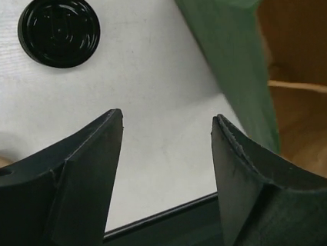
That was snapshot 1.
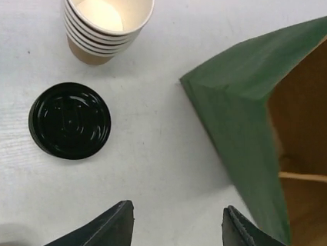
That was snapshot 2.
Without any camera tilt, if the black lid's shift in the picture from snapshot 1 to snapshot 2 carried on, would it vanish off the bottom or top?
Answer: bottom
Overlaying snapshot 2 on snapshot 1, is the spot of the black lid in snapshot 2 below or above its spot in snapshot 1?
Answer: below
